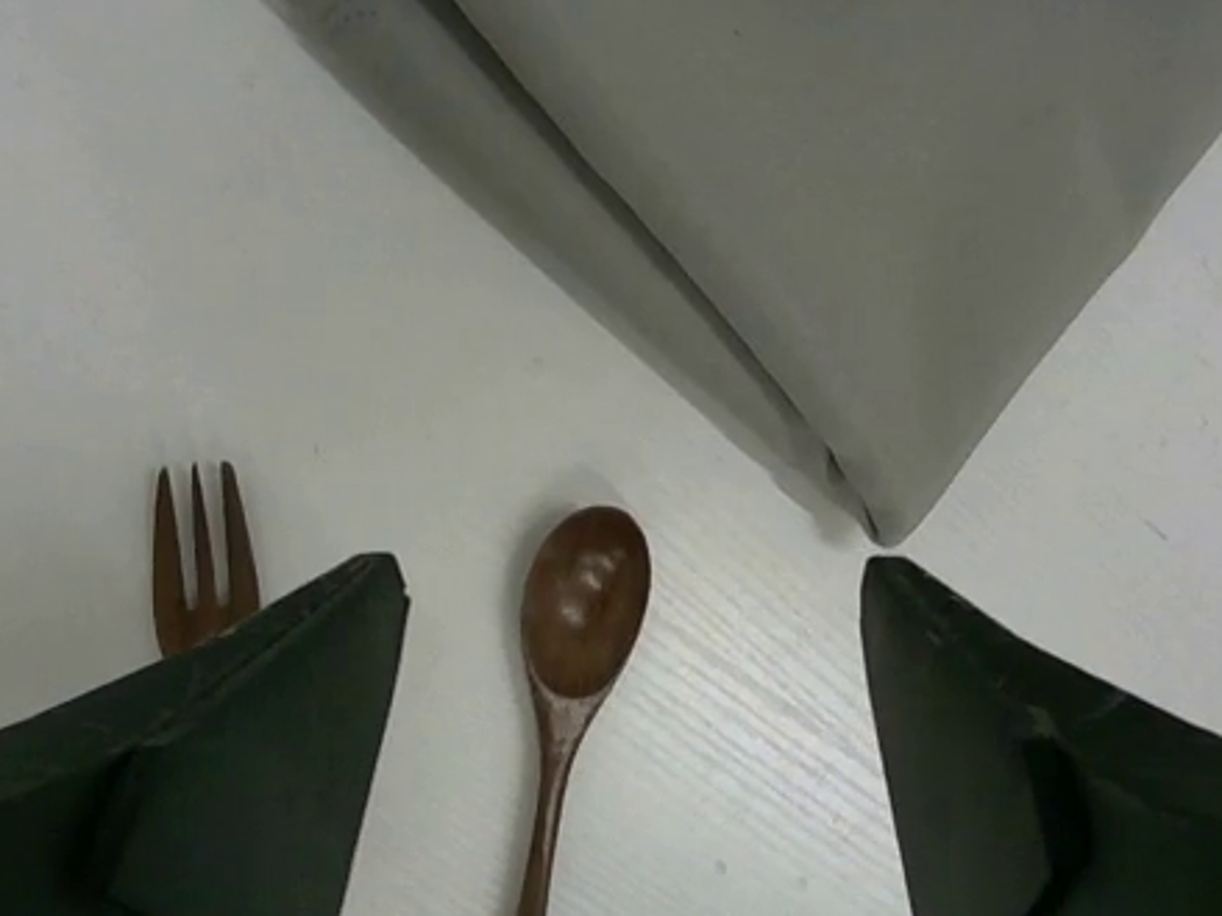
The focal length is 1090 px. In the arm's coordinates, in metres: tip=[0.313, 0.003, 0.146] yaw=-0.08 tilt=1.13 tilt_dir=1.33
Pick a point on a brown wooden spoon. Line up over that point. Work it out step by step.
Brown wooden spoon: at (566, 658)
Going straight down, the gripper lands at: (490, 627)
Error right in the picture ≈ 0.018 m
Error up in the picture ≈ -0.008 m
Picture right, in the arm's axes = (cos(yaw), sin(yaw)) = (cos(-0.08), sin(-0.08)) = (0.997, -0.080)
Picture up, in the arm's axes = (-sin(yaw), cos(yaw)) = (0.080, 0.997)
Move = error right × picture right + error up × picture up = 0.018 × (0.997, -0.080) + (-0.008) × (0.080, 0.997) = (0.017, -0.009) m
New position = tip + move = (0.313, 0.003) + (0.017, -0.009) = (0.330, -0.006) m
Length of the move = √(0.017² + (-0.009)²) = 0.019 m
Lined up already (within 0.02 m)? 0.019 < 0.02, so yes
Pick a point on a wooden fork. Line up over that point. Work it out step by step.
Wooden fork: at (201, 549)
Going straight down, the gripper lands at: (490, 627)
Error right in the picture ≈ -0.071 m
Error up in the picture ≈ 0.017 m
Picture right, in the arm's axes = (cos(yaw), sin(yaw)) = (cos(-0.08), sin(-0.08)) = (0.997, -0.080)
Picture up, in the arm's axes = (-sin(yaw), cos(yaw)) = (0.080, 0.997)
Move = error right × picture right + error up × picture up = -0.071 × (0.997, -0.080) + 0.017 × (0.080, 0.997) = (-0.069, 0.023) m
New position = tip + move = (0.313, 0.003) + (-0.069, 0.023) = (0.244, 0.026) m
Length of the move = √((-0.069)² + 0.023²) = 0.073 m
Lined up already (within 0.02 m)? 0.073 ≥ 0.02, so no
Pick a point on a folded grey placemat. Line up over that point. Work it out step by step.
Folded grey placemat: at (906, 107)
Going straight down, the gripper lands at: (490, 627)
Error right in the picture ≈ 0.116 m
Error up in the picture ≈ 0.155 m
Picture right, in the arm's axes = (cos(yaw), sin(yaw)) = (cos(-0.08), sin(-0.08)) = (0.997, -0.080)
Picture up, in the arm's axes = (-sin(yaw), cos(yaw)) = (0.080, 0.997)
Move = error right × picture right + error up × picture up = 0.116 × (0.997, -0.080) + 0.155 × (0.080, 0.997) = (0.128, 0.145) m
New position = tip + move = (0.313, 0.003) + (0.128, 0.145) = (0.441, 0.148) m
Length of the move = √(0.128² + 0.145²) = 0.193 m
Lined up already (within 0.02 m)? 0.193 ≥ 0.02, so no
